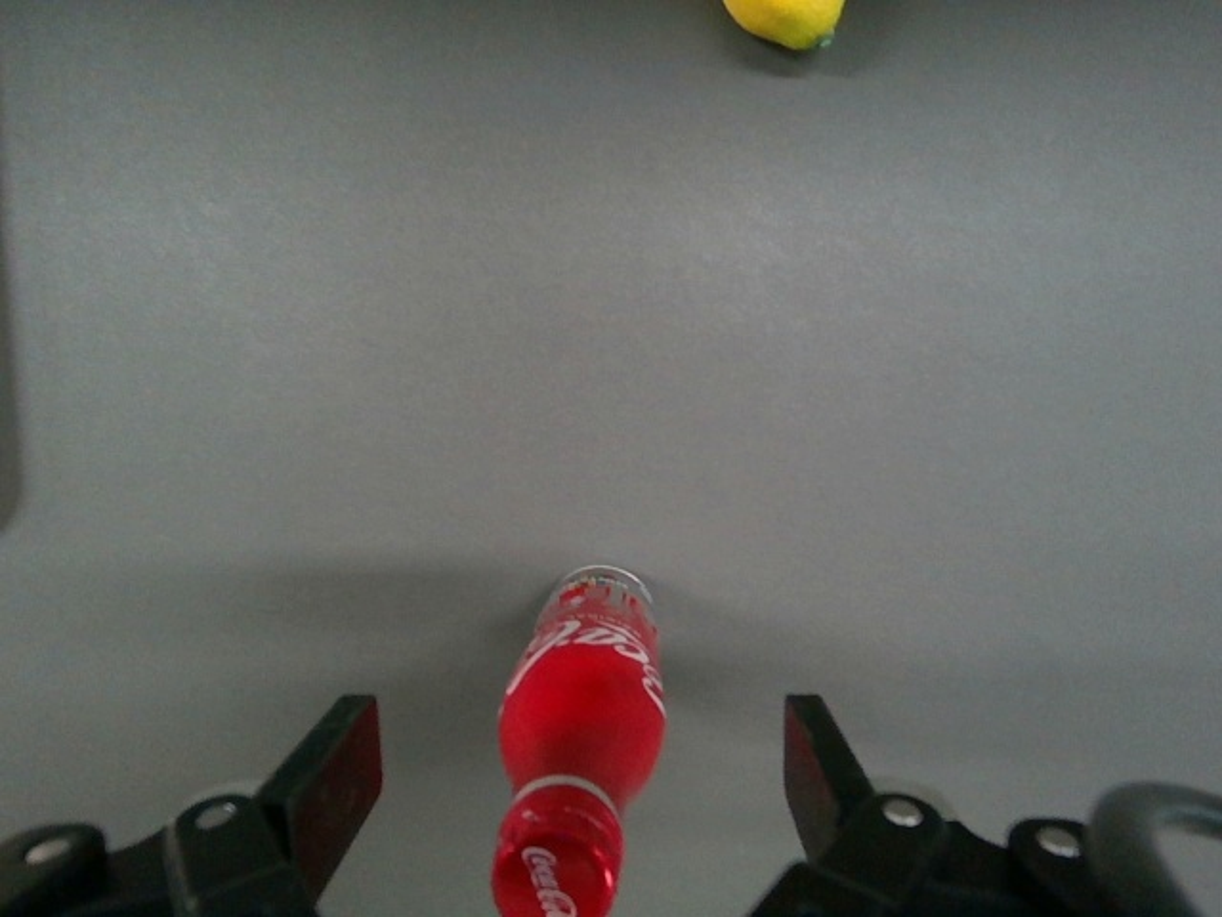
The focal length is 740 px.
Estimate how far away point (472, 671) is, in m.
0.34
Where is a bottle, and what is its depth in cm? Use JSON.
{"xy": [583, 715], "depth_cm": 19.0}
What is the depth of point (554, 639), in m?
0.23
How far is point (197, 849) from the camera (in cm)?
9.4
